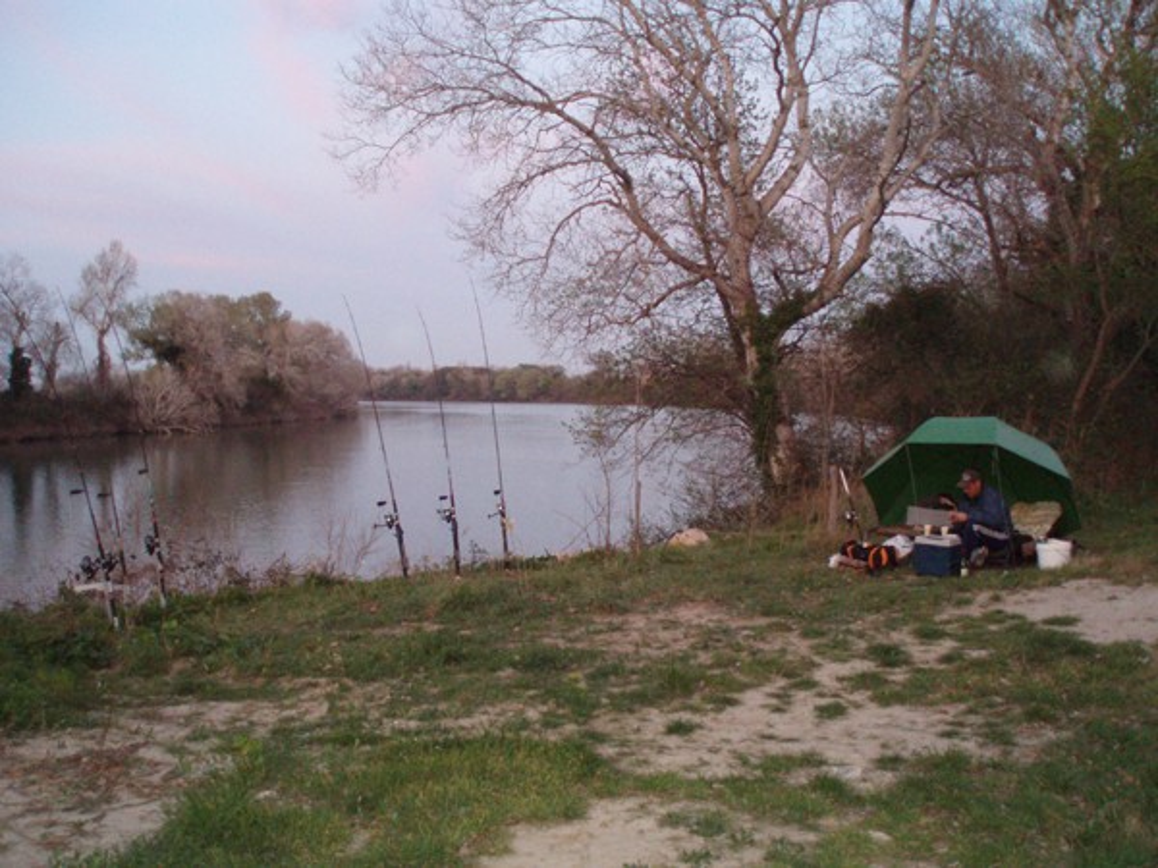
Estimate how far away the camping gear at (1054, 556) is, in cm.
981.2
